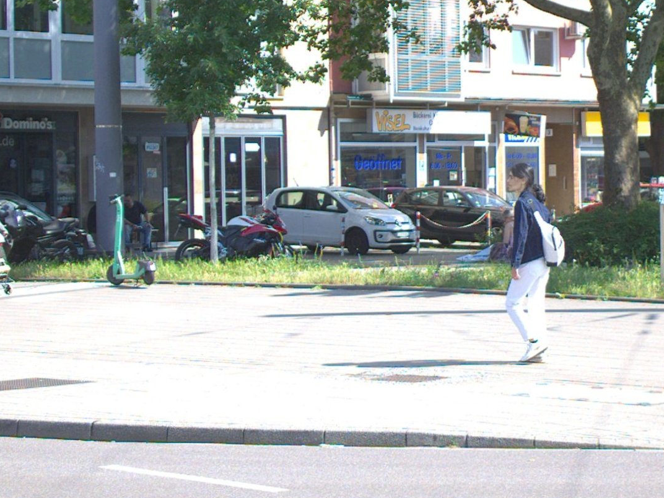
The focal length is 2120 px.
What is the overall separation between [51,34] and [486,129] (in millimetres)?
16252

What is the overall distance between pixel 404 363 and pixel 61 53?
1074 inches

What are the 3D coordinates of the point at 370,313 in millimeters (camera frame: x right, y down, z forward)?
(405, 664, 22247)

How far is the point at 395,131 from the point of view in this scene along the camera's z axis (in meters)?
61.7

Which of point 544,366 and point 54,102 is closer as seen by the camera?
point 544,366

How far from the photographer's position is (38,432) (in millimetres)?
13455

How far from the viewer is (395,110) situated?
53410mm

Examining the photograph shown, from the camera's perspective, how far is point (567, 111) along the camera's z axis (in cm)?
5996

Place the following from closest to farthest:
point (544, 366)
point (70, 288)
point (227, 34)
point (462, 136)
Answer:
point (544, 366), point (70, 288), point (227, 34), point (462, 136)

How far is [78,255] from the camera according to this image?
102 ft

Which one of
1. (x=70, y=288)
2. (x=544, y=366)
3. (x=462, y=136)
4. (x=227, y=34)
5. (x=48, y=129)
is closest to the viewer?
(x=544, y=366)

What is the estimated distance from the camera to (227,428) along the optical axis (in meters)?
13.0

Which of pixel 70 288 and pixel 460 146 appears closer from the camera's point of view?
pixel 70 288

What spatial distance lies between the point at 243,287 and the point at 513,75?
3298cm

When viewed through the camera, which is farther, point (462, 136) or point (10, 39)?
point (462, 136)

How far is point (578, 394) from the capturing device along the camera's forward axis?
1530 cm

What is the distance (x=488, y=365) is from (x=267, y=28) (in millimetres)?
13604

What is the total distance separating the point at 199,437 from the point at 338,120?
39.6 m

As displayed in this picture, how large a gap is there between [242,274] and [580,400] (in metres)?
12.8

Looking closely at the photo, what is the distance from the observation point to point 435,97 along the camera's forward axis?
5484 cm

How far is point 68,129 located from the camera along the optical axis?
1827 inches

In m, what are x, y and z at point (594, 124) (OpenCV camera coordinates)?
(7.54, -3.55, 60.86)

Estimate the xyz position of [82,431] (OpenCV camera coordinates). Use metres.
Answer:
(-1.56, 1.13, 13.33)
